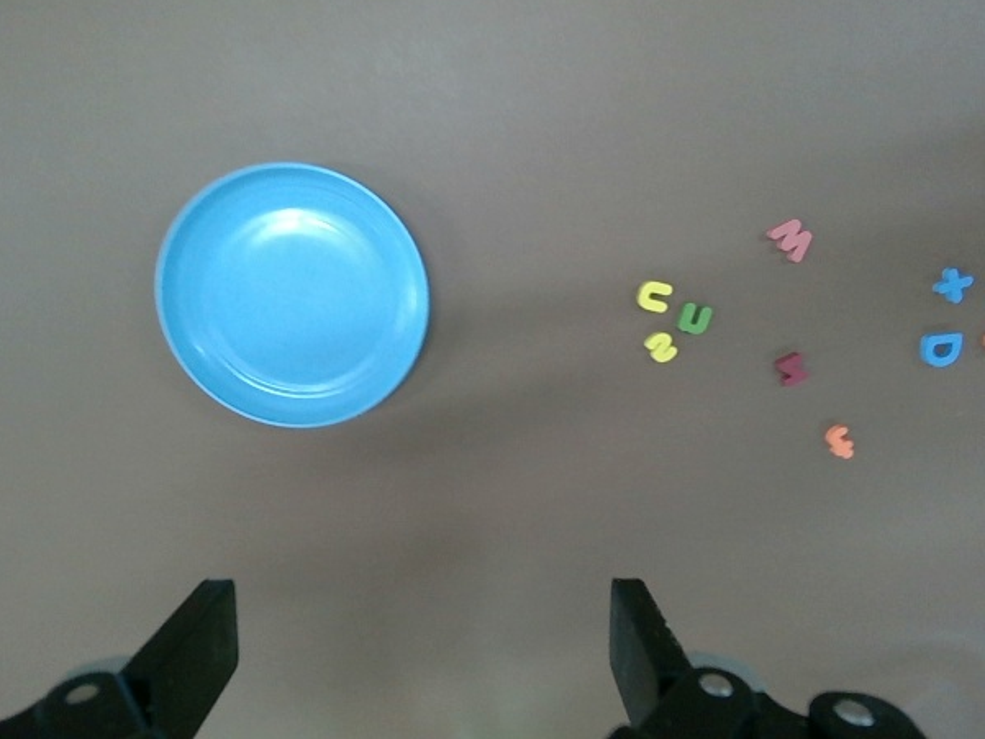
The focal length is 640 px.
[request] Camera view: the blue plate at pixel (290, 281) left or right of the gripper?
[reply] left
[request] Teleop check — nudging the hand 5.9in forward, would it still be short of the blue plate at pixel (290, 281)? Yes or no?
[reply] yes
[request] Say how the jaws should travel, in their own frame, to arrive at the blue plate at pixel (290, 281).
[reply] left: 4.9in, up: 3.5in, forward: 13.0in
